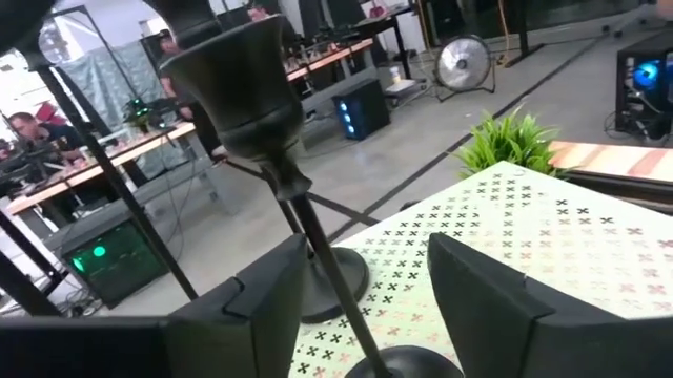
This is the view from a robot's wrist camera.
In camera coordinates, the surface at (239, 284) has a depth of 0.2 feet.
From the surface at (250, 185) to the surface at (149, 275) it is 3.8 feet.
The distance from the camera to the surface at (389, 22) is 10.6 feet.
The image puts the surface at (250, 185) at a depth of 10.5 feet.
